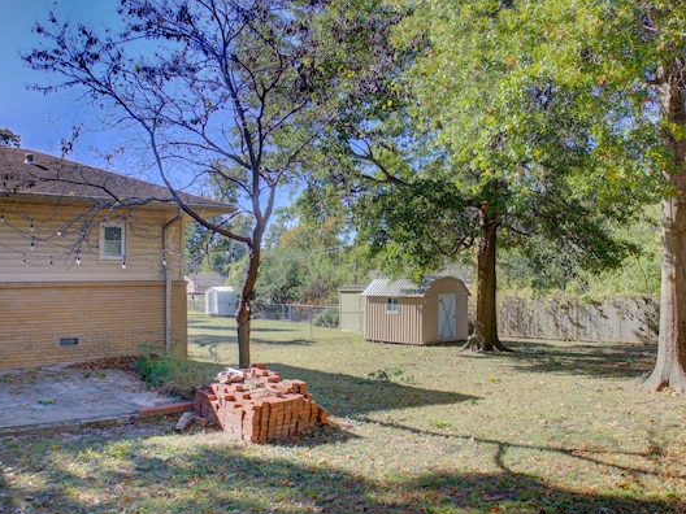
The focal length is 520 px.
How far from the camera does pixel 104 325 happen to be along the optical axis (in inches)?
439

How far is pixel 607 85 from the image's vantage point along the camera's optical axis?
713cm

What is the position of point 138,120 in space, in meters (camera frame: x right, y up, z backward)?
(-3.08, 2.06, -7.86)

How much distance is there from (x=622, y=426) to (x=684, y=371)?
3.28 metres

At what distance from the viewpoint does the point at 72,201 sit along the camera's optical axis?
414 inches

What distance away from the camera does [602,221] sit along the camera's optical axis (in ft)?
51.9

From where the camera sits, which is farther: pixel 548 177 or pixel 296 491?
pixel 548 177

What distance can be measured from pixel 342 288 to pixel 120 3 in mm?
18948

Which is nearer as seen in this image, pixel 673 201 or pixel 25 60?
pixel 25 60

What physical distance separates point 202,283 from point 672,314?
48875 mm

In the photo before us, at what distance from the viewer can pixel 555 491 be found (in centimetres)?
456

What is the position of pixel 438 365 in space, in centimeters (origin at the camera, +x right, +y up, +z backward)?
(250, -285, -1377)

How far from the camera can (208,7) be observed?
774 centimetres

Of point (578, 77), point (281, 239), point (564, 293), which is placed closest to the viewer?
point (578, 77)

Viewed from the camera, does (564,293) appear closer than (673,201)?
No

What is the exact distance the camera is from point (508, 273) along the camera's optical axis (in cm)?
3212

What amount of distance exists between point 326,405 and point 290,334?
16.0 metres

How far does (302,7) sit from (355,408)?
6.47 meters

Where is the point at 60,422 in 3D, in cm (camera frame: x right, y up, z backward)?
(-350, -205, -640)

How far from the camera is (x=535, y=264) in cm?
1809

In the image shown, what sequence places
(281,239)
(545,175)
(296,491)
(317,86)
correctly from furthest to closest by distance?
(281,239) > (545,175) > (317,86) > (296,491)

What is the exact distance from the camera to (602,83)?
687cm

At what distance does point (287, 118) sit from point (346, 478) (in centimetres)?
613
